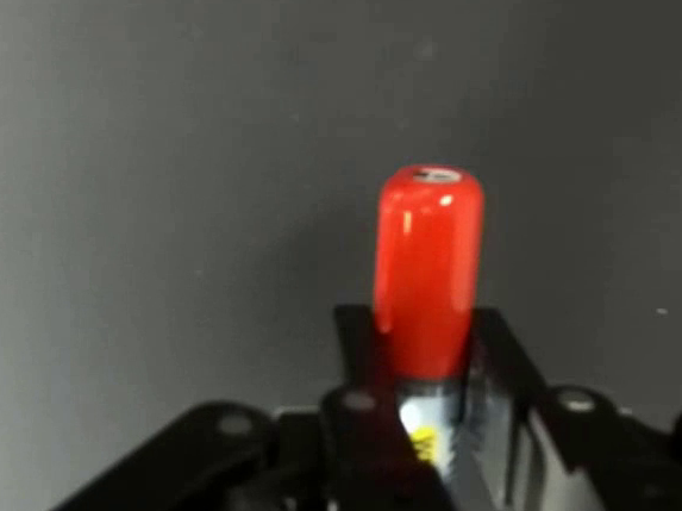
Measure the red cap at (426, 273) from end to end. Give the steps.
Physical size ≈ 4.0 cm
Edges: (419, 379), (434, 165)
Apparent size = sqrt((434 - 419)^2 + (379 - 165)^2) = 215 px
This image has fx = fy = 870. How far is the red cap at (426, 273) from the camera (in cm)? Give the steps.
Depth = focal length * physical size / apparent size = 870 * 4.0 / 215 = 16.2 cm
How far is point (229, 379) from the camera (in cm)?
20.6
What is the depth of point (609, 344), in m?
0.218
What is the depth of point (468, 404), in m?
0.164
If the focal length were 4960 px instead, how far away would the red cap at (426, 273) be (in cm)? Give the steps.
Depth = focal length * physical size / apparent size = 4960 * 4.0 / 215 = 92.3 cm
